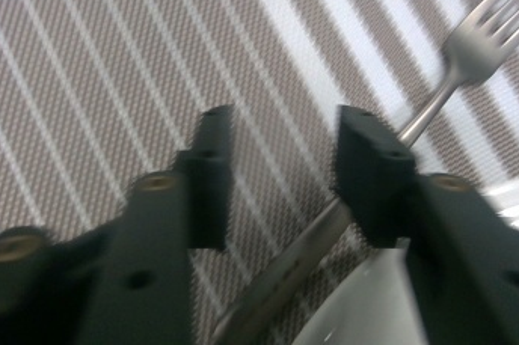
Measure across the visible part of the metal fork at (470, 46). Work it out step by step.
Real size ~ 2.3 cm
Endpoints: (454, 31), (494, 70)
Apparent size = sqrt((494 - 454)**2 + (70 - 31)**2) = 56 px
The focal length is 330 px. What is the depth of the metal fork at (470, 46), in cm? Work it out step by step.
Distance = focal length * real size / apparent size = 330 * 2.3 / 56 = 13.6 cm
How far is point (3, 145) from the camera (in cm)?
10.8
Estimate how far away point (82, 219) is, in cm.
10.9
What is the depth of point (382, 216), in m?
0.082
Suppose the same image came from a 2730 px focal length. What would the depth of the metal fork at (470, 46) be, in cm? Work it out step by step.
Distance = focal length * real size / apparent size = 2730 * 2.3 / 56 = 112.1 cm
